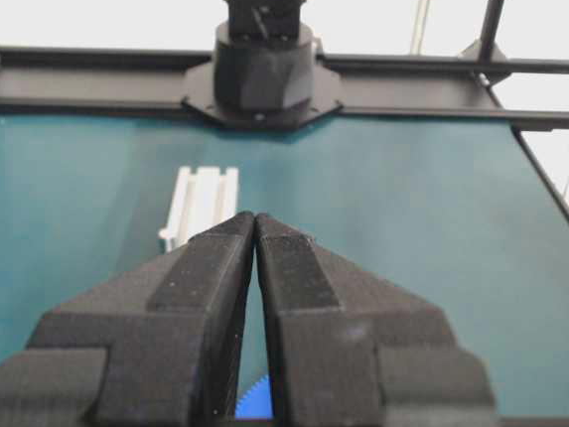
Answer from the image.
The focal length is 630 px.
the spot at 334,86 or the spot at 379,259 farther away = The spot at 334,86.
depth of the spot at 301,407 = 77mm.
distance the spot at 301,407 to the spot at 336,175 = 558mm.
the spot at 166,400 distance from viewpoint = 78mm.
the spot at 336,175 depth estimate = 630mm.
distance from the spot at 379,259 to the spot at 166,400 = 451mm.
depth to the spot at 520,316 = 469mm.
